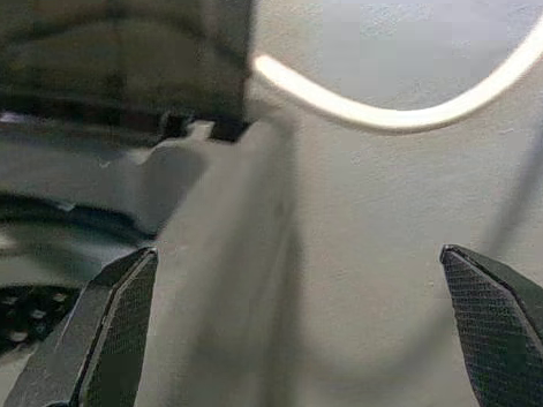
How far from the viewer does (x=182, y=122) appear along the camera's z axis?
0.372m

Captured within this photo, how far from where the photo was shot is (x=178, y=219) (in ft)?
0.841

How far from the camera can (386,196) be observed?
19.59 inches

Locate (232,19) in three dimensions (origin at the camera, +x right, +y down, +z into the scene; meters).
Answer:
(-0.029, -0.138, 0.346)

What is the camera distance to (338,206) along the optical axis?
513mm

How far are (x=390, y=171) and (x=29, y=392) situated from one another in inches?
17.87

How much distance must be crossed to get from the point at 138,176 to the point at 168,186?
3.2 centimetres

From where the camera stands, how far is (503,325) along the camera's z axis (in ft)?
0.288

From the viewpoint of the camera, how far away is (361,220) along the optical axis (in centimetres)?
51.3

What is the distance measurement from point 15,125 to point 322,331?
1.369ft

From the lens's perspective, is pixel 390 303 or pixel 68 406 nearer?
pixel 68 406

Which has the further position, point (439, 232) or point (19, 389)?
point (439, 232)

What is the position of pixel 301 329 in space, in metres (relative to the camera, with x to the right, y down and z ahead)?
(0.038, 0.160, 0.595)

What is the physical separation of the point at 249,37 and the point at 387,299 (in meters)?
0.341

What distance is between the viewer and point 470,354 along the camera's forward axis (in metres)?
0.101

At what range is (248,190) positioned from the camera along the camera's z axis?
327 mm

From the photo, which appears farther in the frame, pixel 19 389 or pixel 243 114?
pixel 243 114

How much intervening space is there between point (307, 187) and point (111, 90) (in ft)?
0.741

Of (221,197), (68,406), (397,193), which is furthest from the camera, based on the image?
(397,193)

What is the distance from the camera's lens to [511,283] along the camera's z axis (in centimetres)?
9.2

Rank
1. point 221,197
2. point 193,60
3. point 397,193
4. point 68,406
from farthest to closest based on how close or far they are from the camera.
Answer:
point 397,193, point 193,60, point 221,197, point 68,406

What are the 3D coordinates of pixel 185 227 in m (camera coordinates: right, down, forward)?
(-0.046, 0.013, 0.248)

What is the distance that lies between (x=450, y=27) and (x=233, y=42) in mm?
216
